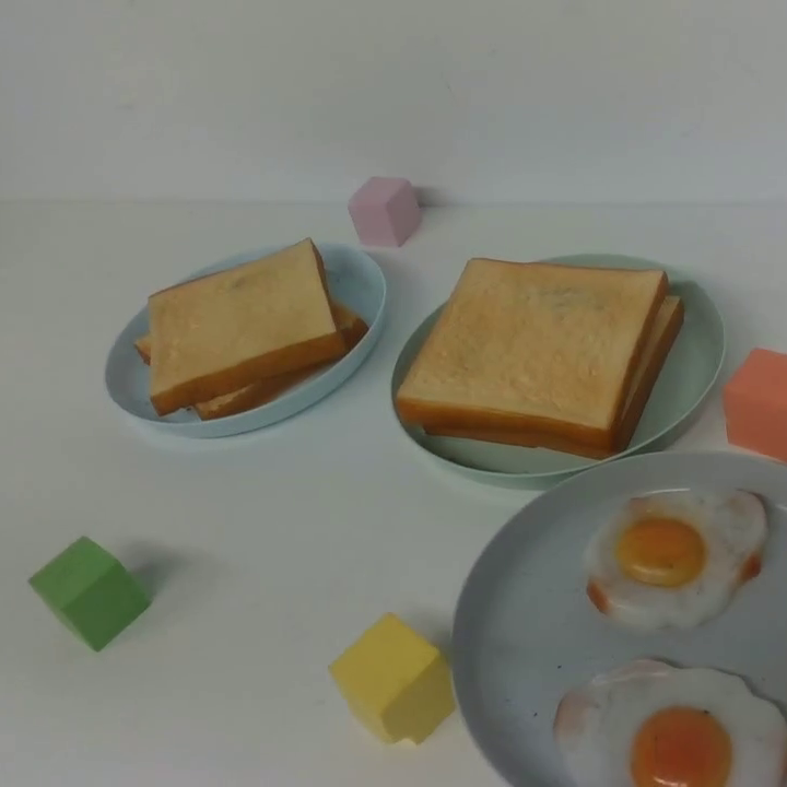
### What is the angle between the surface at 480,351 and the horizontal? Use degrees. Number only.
8

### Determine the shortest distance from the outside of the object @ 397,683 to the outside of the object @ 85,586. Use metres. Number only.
0.142

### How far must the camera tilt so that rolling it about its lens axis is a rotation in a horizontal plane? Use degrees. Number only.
53

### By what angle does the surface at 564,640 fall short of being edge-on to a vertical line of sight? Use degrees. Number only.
89

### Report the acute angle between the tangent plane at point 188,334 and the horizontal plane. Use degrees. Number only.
1

